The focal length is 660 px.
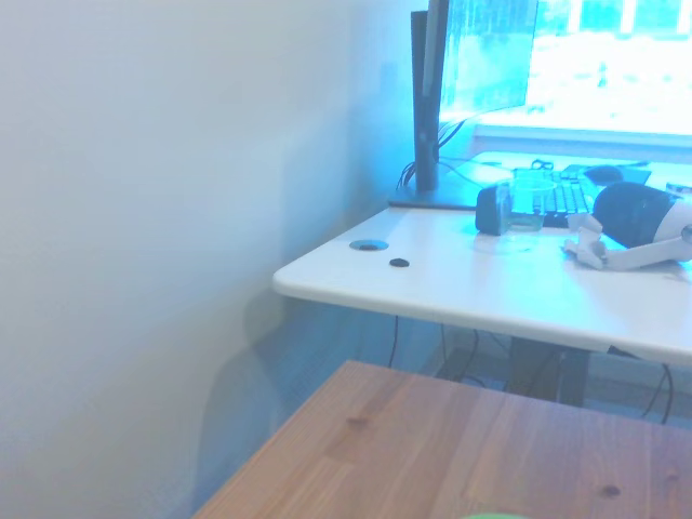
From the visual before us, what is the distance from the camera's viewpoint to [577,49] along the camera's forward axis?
1957 millimetres

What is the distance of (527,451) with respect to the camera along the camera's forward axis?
57.4cm

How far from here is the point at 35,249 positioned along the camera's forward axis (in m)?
0.653

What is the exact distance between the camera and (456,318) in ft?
2.625

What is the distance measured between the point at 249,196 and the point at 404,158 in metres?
0.621

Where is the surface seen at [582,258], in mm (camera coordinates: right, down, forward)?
(344, -6, 966)

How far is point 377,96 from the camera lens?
1.328 meters

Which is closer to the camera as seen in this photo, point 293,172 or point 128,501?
point 128,501

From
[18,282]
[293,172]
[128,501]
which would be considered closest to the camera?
[18,282]

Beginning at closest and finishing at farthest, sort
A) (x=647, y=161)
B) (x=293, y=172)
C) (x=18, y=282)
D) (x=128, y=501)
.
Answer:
(x=18, y=282)
(x=128, y=501)
(x=293, y=172)
(x=647, y=161)

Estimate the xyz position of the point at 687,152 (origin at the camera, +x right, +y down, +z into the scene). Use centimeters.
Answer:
(96.5, -31.0, 188.9)

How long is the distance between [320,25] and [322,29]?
1.0 centimetres

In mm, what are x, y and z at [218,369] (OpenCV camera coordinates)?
(-180, 153, 958)

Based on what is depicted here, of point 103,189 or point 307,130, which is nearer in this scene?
point 103,189

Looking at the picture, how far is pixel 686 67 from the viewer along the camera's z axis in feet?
6.114

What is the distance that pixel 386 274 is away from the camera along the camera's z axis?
36.05 inches

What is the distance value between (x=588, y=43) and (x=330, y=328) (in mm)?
1250

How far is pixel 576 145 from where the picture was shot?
199.5 cm

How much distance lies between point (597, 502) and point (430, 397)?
18.6 cm

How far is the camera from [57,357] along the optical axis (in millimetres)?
697

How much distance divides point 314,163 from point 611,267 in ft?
1.634

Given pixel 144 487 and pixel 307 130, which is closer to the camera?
pixel 144 487

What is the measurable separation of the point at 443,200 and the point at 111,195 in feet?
2.345
